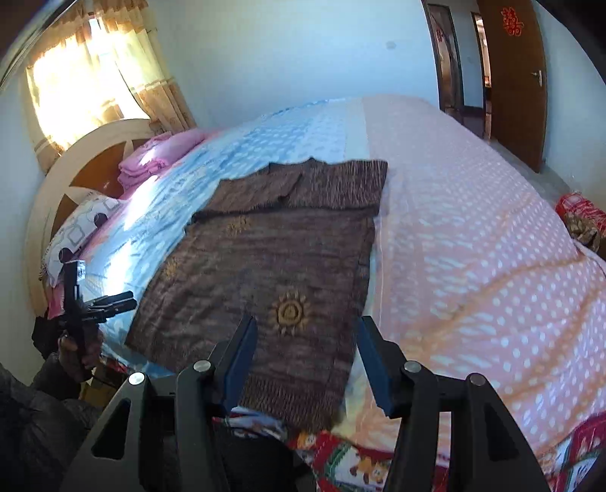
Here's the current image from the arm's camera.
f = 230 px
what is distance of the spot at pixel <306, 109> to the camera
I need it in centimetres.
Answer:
Looks like 118.9 centimetres.
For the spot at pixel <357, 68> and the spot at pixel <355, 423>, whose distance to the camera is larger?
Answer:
I'd go with the spot at pixel <357, 68>.
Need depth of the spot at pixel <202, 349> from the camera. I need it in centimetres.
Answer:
I'd estimate 28.2 centimetres.
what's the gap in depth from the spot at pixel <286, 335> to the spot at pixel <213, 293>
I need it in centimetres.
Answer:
The spot at pixel <213, 293> sits 6.9 centimetres further back.
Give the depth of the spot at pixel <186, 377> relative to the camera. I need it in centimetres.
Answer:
The spot at pixel <186, 377> sits about 6.4 centimetres away.
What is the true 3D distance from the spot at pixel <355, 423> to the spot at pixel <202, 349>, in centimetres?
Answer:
I get 21.8 centimetres.
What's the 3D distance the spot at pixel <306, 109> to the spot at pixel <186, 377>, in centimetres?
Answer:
Around 147.1 centimetres, point to point.
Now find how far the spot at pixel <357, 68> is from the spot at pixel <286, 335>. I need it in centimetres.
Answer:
The distance is about 242.6 centimetres.
